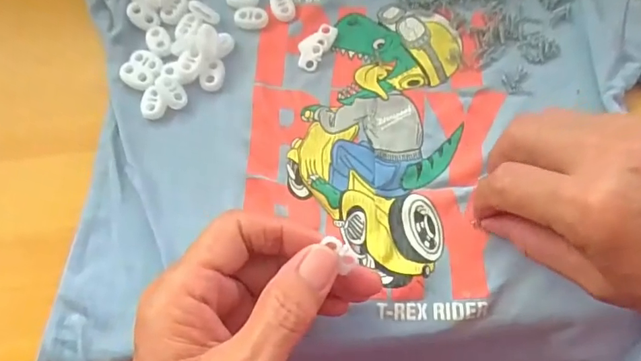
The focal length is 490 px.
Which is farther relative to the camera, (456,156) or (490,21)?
(490,21)

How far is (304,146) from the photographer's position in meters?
0.29

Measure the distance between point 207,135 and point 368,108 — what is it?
100mm

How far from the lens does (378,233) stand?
0.878ft

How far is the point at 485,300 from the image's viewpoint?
0.25 meters

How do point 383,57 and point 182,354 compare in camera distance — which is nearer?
point 182,354

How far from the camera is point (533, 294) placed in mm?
254

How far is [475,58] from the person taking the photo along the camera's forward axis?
0.31m

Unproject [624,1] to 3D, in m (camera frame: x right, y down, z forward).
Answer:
(0.200, -0.118, 0.320)

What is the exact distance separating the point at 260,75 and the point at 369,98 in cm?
7.1

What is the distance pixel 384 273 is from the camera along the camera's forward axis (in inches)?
10.20

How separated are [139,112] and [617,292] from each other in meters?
0.27

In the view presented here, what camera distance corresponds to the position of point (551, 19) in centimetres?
32.0

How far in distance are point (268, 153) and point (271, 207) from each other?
34mm

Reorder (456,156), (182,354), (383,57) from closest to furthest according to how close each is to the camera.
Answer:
(182,354) < (456,156) < (383,57)

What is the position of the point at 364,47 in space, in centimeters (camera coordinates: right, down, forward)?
(2.9, -8.7, 31.6)

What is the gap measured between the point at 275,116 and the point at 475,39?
0.456 ft

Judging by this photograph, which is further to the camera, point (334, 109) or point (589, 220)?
point (334, 109)

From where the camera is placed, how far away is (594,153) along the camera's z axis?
0.20 m

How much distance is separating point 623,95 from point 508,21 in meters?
0.08

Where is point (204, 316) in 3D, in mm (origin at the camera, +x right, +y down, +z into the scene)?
(-45, 52, 186)

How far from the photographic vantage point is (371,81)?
306 millimetres

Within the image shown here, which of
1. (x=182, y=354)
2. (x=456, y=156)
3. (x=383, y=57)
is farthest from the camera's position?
(x=383, y=57)
